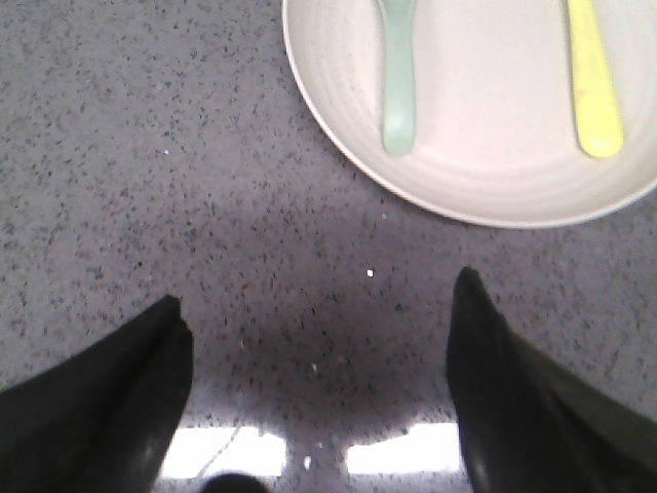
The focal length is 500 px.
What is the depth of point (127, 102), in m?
0.279
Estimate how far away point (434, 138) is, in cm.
27.3
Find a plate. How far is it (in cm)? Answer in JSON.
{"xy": [496, 159], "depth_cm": 27.0}
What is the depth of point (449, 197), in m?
0.253
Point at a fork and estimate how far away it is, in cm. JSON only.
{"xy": [404, 130], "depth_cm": 25.8}
